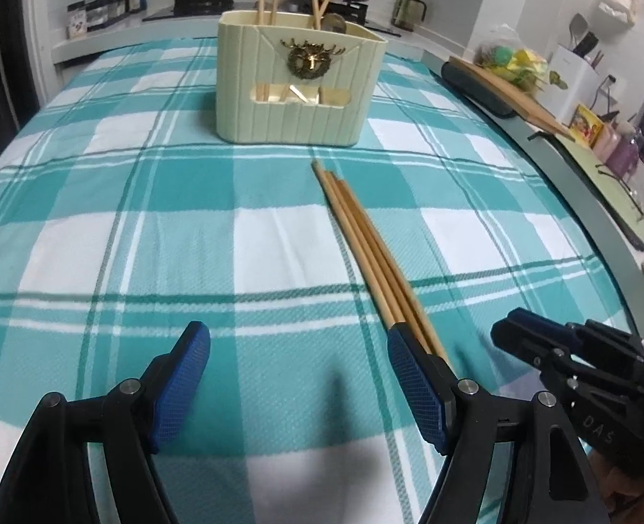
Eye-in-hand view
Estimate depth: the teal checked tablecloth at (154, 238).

18.8 cm

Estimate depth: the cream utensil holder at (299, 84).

23.4 cm

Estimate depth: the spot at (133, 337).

14.5 cm

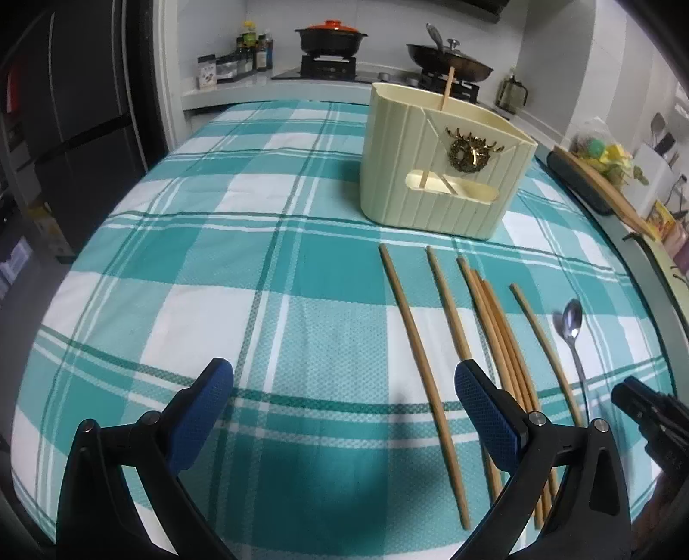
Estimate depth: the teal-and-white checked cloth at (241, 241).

22.7 cm

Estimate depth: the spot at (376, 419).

14.3 cm

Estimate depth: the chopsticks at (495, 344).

17.5 cm

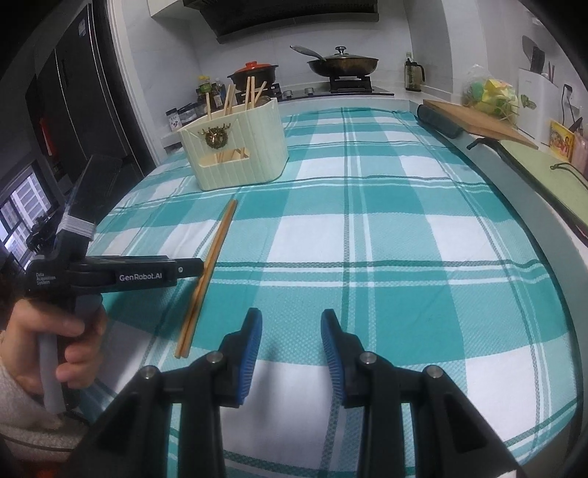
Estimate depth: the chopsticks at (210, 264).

23.3 cm

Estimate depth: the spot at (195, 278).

22.6 cm

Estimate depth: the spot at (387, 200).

26.1 cm

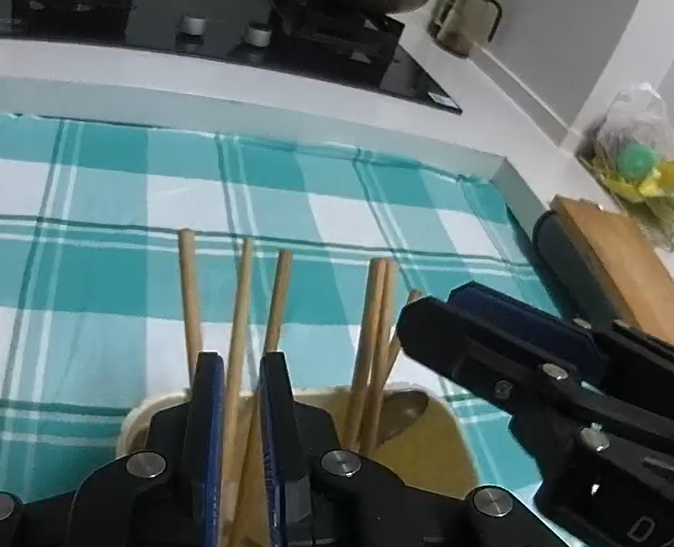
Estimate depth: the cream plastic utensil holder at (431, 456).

23.5 cm

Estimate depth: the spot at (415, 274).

50.2 cm

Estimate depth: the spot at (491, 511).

7.7 cm

